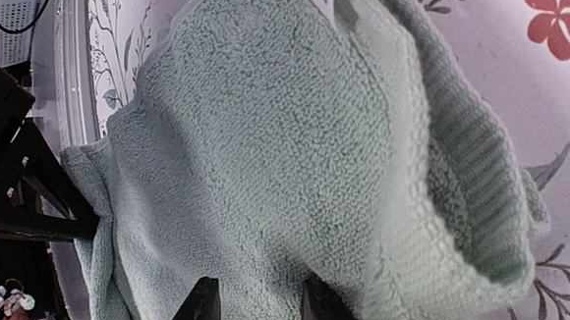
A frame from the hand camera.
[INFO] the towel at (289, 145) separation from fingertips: 2 in.
